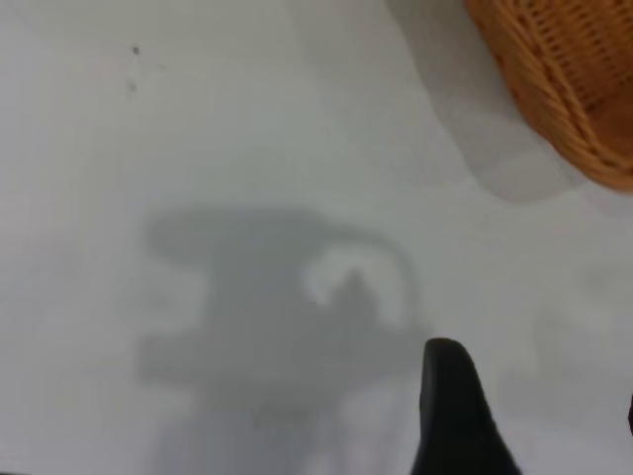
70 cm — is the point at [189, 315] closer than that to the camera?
Yes
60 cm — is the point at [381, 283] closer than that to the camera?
Yes
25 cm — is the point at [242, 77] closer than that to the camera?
No
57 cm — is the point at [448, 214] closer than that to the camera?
Yes
